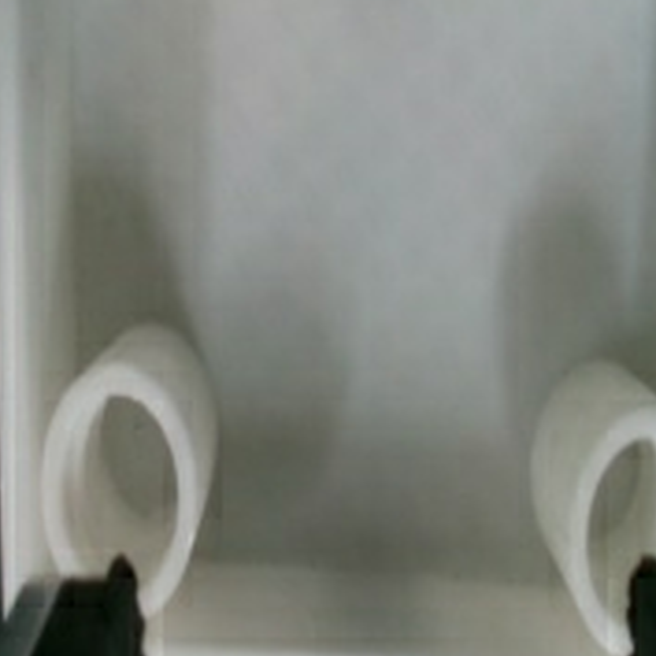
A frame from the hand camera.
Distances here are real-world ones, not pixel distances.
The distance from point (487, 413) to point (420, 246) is 31 mm.
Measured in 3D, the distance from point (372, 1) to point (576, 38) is 51 mm.
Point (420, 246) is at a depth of 150 mm.
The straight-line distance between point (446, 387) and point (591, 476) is 38 mm.
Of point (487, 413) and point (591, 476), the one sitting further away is point (487, 413).
